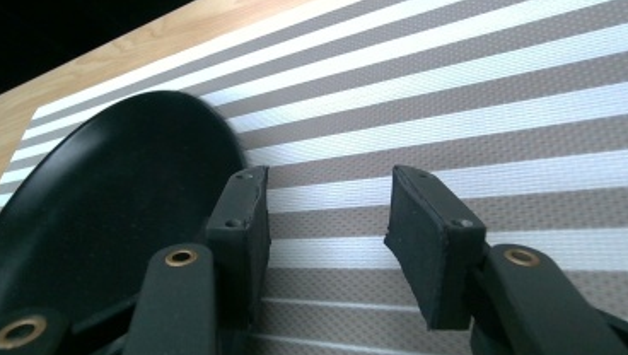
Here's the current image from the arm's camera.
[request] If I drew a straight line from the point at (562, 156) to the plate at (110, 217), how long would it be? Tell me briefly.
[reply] That's roughly 8.2 in.
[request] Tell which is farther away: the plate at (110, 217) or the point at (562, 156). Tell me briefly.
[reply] The plate at (110, 217), I'd say.
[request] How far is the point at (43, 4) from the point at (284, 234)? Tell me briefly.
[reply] approx 50.8 in
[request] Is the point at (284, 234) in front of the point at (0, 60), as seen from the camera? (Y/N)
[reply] Y
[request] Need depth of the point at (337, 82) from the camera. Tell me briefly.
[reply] The depth is 6.8 in.
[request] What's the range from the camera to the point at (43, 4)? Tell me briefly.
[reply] It's about 40.7 in away.
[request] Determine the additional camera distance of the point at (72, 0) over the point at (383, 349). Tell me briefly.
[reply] It's 37.8 in deeper.
